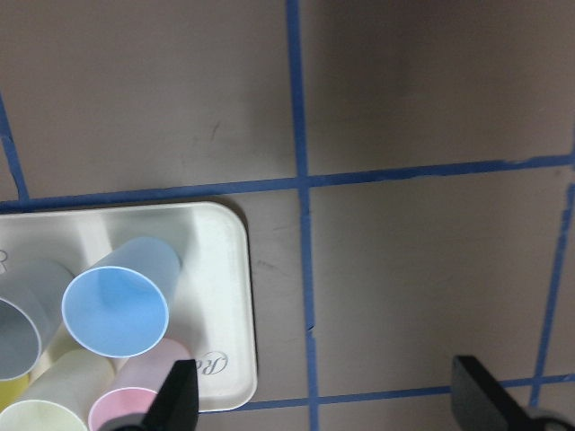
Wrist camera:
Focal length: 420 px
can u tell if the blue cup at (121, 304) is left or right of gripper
Left
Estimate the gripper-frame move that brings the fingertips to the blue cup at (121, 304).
6.2 inches left, then 1.6 inches down, then 7.8 inches forward
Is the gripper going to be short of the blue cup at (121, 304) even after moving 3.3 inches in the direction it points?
Yep
